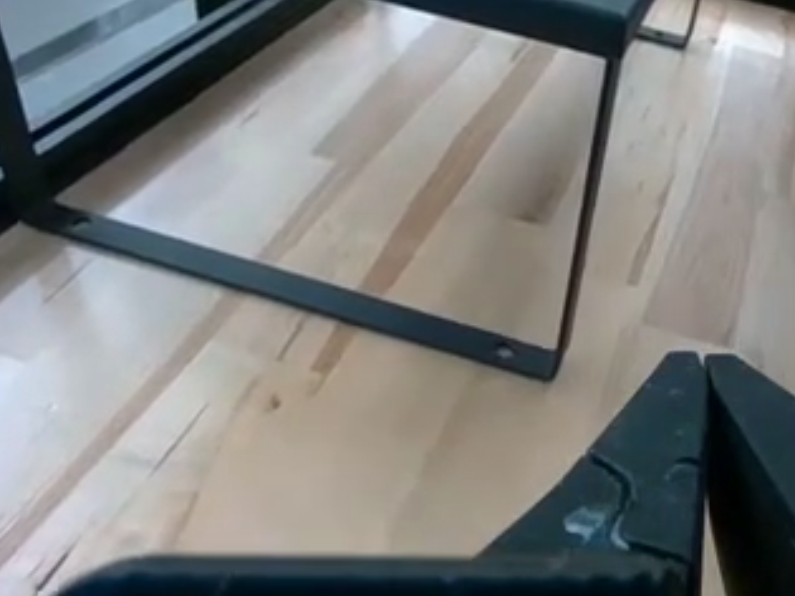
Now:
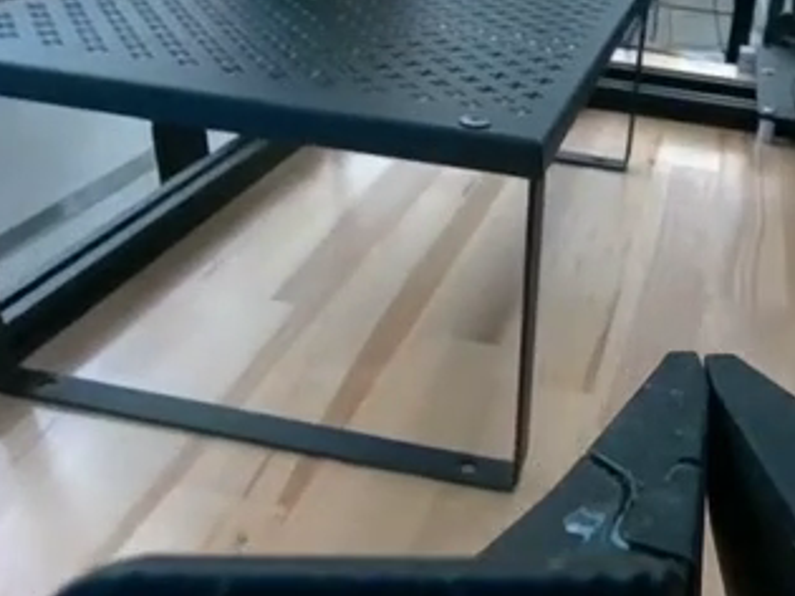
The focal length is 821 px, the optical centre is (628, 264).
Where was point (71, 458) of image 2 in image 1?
[105, 302]
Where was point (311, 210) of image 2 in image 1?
[354, 61]
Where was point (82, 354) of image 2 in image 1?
[116, 194]
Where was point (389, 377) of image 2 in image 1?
[430, 248]
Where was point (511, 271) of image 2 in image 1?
[559, 146]
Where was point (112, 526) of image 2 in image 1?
[145, 376]
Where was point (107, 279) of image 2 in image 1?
[142, 116]
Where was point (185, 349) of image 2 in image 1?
[221, 199]
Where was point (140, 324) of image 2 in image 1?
[175, 167]
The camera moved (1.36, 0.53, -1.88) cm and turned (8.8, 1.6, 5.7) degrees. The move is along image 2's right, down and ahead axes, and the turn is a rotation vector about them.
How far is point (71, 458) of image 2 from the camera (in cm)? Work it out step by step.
Same point in image 1: (105, 302)
Lens distortion: small
Corrected for the turn = (105, 302) rotated by (-8.8, -1.6, -5.7) degrees = (72, 488)
Parallax in y = 488 - 458 = 30 px
Pixels from centre = 488 - 264 = 224 px
Depth = (focal length * move down - pixels from centre * move ahead) / parallax = (821 * 0.53 - 224 * (-1.88)) / 30 = (435.13 - (-421.12)) / 30 = 856.25 / 30 = 28.5 cm
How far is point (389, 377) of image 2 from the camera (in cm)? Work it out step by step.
Same point in image 1: (430, 248)
Lens distortion: small
Corrected for the turn = (430, 248) rotated by (-8.8, -1.6, -5.7) degrees = (409, 396)
Parallax in x = 409 - 389 = 20 px
Pixels from centre = 409 - 628 = -219 px
Depth = (focal length * move right - pixels from centre * move ahead) / parallax = (821 * 1.36 - (-219) * (-1.88)) / 20 = (1116.56 - 411.72) / 20 = 704.84 / 20 = 35.2 cm
